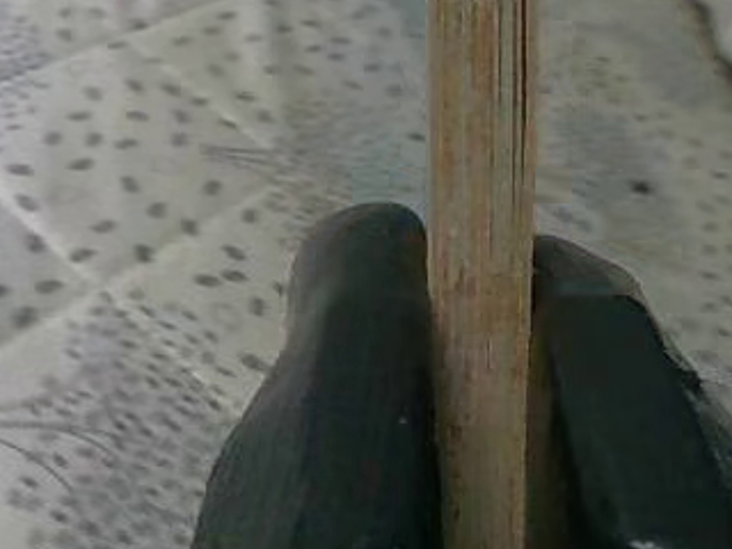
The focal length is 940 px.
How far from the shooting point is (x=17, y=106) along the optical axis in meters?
0.351

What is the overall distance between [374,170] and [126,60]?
0.114 metres

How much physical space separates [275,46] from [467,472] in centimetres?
36.9

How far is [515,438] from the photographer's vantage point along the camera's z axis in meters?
0.075

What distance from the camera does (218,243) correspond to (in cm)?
34.0

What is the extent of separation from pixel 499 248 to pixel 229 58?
0.352 m

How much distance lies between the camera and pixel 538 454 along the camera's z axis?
0.071 meters

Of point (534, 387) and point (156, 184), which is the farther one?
point (156, 184)

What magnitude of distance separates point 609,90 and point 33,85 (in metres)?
0.300

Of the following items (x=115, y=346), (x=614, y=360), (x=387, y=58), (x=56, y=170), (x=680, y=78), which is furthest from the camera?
(x=680, y=78)

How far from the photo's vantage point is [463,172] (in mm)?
76

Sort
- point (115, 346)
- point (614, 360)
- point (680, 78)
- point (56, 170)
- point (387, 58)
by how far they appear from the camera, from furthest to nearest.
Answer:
point (680, 78) > point (387, 58) > point (56, 170) > point (115, 346) > point (614, 360)

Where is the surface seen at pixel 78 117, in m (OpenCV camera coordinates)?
(-0.111, -0.061, 0.357)

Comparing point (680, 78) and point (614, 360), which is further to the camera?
point (680, 78)

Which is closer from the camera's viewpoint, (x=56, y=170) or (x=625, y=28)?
(x=56, y=170)

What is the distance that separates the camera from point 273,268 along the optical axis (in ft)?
1.115

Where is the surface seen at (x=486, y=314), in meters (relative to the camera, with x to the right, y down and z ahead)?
(0.010, 0.003, 0.076)

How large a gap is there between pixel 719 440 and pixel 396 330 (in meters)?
0.025

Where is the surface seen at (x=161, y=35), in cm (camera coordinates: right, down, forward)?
(-9.0, -10.5, 40.2)

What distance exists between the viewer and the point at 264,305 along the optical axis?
32.8cm

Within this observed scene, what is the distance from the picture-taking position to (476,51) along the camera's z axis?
2.98 inches

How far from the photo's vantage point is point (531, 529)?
0.073 metres

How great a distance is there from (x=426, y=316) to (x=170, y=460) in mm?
222
